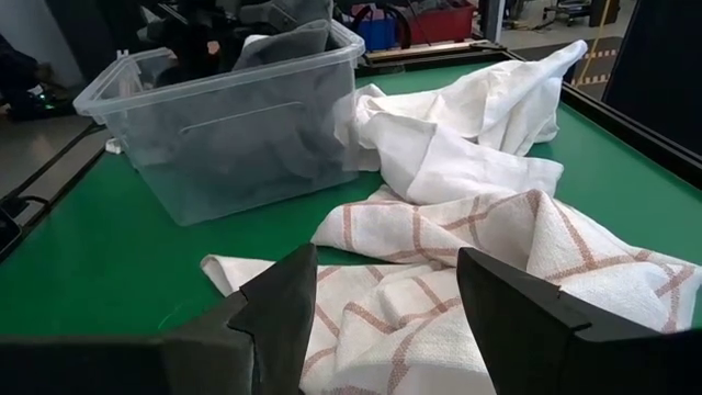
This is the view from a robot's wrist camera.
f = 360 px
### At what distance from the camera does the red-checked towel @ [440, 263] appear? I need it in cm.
~28.3 cm.

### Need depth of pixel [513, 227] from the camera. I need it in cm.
~24.4 cm.

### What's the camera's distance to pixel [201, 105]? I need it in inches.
~12.0 in.

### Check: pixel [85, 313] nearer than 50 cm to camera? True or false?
True.

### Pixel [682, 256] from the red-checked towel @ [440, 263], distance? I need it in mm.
~207 mm.

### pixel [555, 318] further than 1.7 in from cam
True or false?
True.

